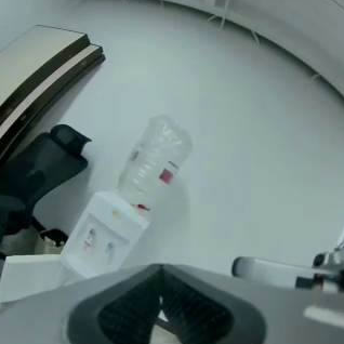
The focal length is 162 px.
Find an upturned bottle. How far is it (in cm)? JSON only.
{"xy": [156, 159], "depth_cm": 74.8}
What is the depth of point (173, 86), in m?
1.15
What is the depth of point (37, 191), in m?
0.82
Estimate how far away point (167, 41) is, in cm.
115.9
